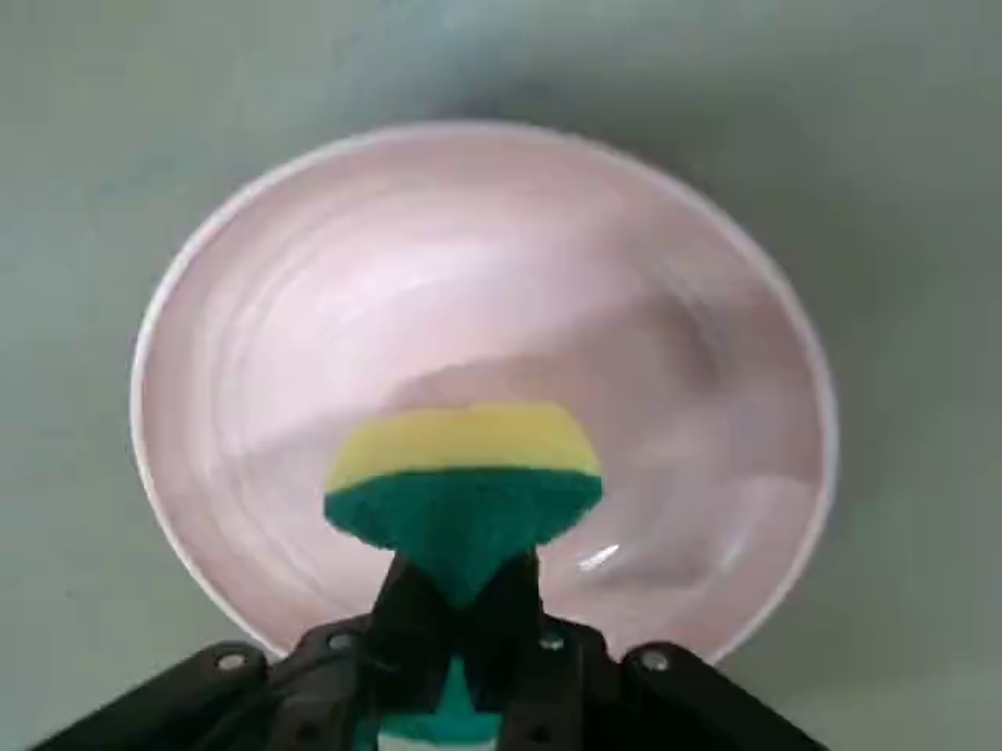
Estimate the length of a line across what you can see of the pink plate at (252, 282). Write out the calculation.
Physical size ≈ 19.0 cm
Opposite edges: (132, 384), (833, 394)
Size in pixels = sqrt((833 - 132)^2 + (394 - 384)^2) = 701 px
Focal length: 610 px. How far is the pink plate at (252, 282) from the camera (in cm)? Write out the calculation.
Depth = focal length * physical size / size in pixels = 610 * 19.0 / 701 = 16.5 cm
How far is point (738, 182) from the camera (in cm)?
15.5
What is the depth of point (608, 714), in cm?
9.6
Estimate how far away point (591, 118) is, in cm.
15.2
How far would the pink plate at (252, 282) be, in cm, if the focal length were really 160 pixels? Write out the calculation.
Depth = focal length * physical size / size in pixels = 160 * 19.0 / 701 = 4.3 cm
